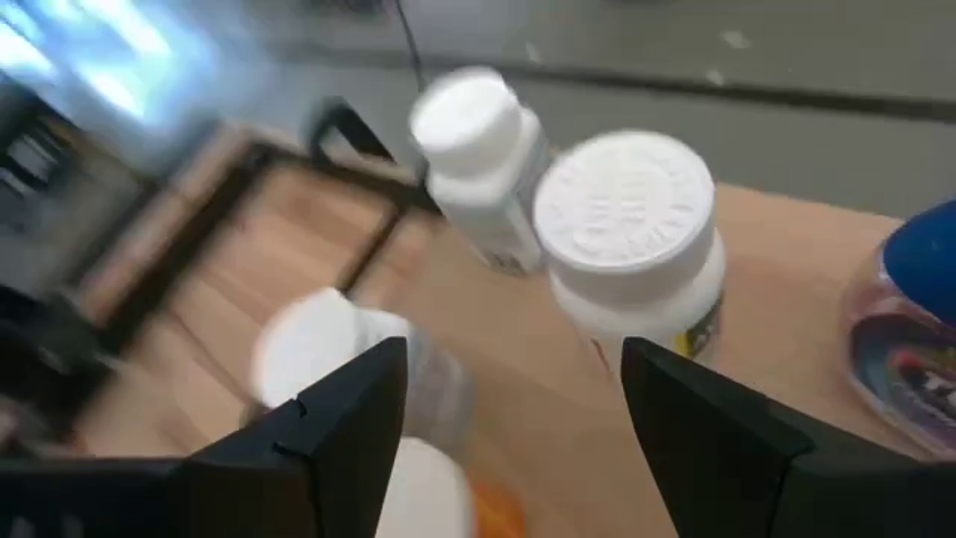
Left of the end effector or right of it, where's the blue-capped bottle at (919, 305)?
right
